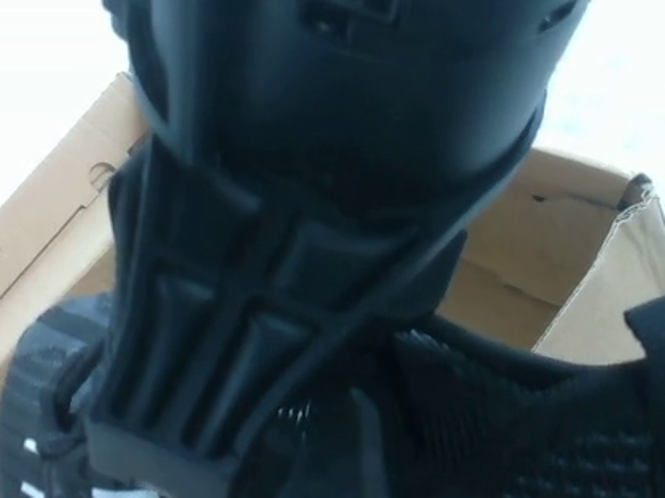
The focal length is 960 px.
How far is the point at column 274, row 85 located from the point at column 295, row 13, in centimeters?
~1.2 cm

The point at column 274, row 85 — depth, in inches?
4.9 in or so.

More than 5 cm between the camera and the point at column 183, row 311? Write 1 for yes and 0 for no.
1

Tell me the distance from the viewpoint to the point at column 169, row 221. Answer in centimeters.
13.4 cm from the camera.

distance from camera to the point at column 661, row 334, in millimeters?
Close to 131 mm.

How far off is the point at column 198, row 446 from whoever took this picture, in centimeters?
12.3 cm.

